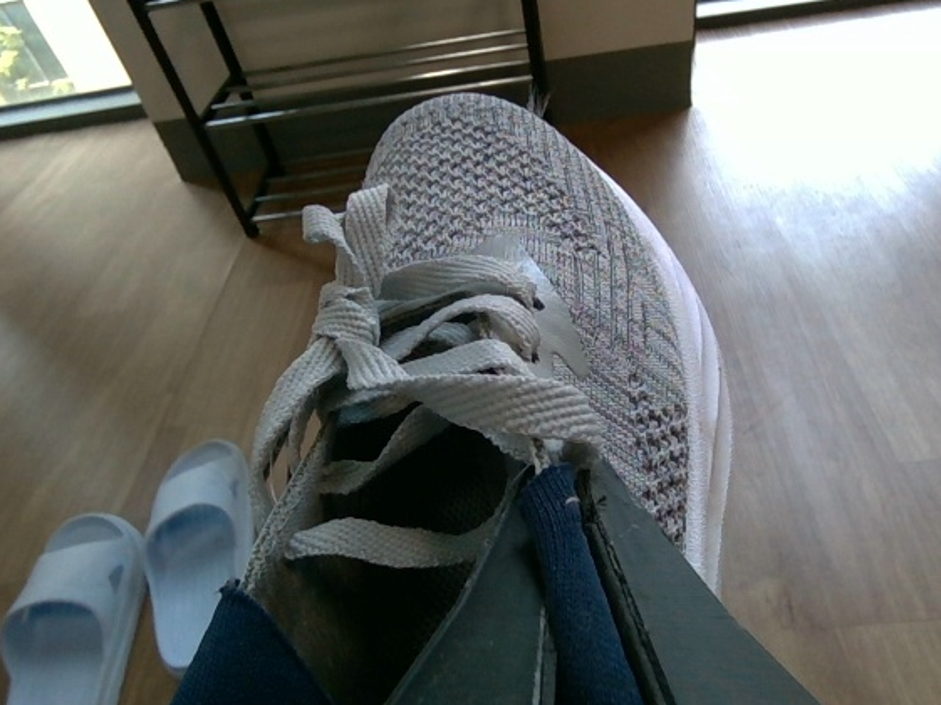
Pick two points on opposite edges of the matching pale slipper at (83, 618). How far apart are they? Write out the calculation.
Actual size: about 10.7 cm
Edge pixels: (15, 601), (135, 631)
Size in pixels = sqrt((135 - 15)^2 + (631 - 601)^2) = 124 px
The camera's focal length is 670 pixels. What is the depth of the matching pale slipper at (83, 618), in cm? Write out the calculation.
Distance = focal length * actual size / size in pixels = 670 * 10.7 / 124 = 57.8 cm
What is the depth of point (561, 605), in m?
0.067
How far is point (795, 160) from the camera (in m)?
0.978
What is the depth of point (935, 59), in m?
1.137
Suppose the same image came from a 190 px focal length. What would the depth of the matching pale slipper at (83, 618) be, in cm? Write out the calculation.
Distance = focal length * actual size / size in pixels = 190 * 10.7 / 124 = 16.4 cm
